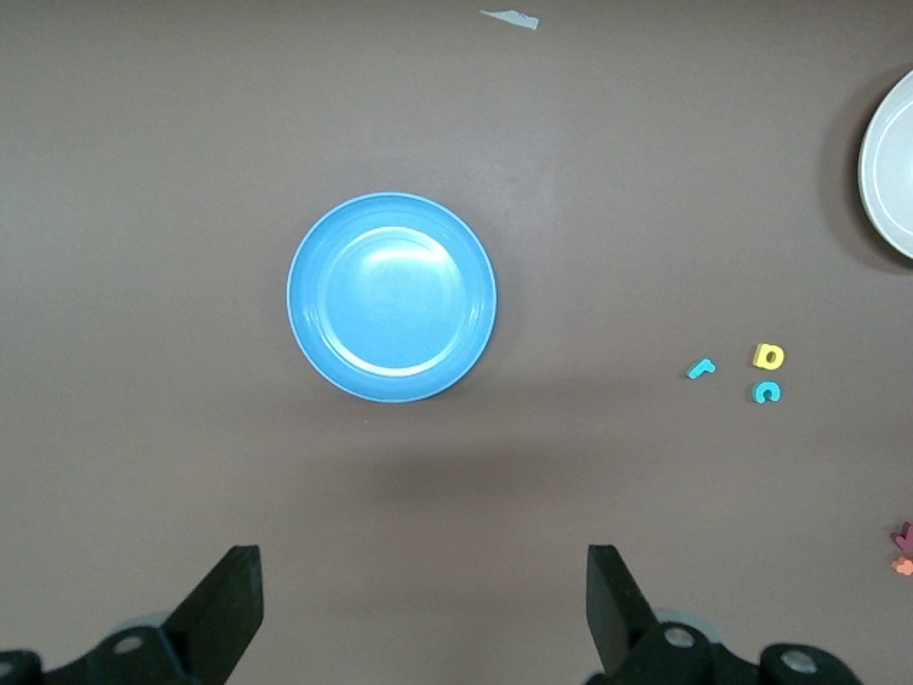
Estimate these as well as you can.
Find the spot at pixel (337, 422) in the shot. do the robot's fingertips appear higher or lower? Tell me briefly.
The robot's fingertips are lower in the shot.
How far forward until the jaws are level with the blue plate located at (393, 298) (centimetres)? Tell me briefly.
I'd say 38.4 cm.
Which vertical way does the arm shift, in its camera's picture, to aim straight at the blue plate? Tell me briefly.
Move the hand up.
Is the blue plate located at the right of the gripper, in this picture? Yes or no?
No.
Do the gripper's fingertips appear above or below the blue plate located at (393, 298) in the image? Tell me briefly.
In the image, the gripper's fingertips are below the blue plate located at (393, 298).
